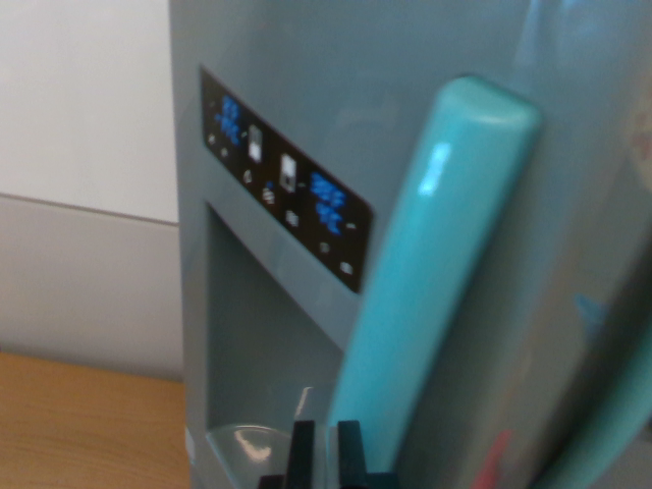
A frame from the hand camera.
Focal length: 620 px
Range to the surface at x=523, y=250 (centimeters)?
roughly 12.4 cm

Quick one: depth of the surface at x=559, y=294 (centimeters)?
roughly 13.6 cm

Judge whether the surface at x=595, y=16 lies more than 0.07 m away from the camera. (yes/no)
yes

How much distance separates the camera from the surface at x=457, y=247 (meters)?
roughly 0.125 m

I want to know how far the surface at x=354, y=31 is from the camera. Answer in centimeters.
roughly 14.7 cm

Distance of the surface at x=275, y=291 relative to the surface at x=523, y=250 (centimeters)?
roughly 17.0 cm

